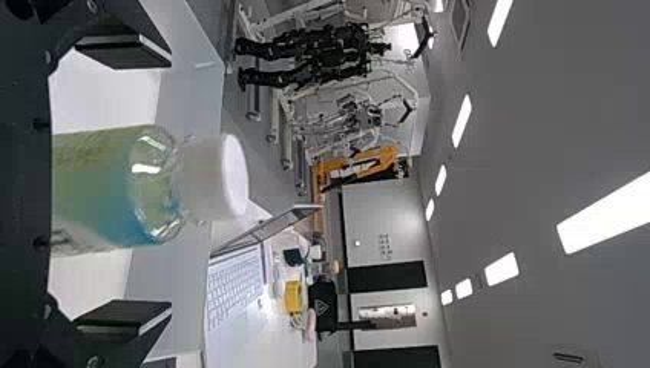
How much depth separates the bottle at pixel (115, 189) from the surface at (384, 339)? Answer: Roughly 21.1 ft
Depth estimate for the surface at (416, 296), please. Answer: Roughly 21.8 ft
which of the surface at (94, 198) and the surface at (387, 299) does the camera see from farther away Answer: The surface at (387, 299)
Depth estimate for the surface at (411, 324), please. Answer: Roughly 21.4 ft
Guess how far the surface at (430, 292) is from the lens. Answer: Roughly 21.9 ft
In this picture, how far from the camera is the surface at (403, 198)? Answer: Roughly 23.4 ft
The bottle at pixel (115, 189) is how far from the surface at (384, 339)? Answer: Roughly 23.7 ft
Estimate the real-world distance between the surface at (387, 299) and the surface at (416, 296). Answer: Roughly 1.9 ft
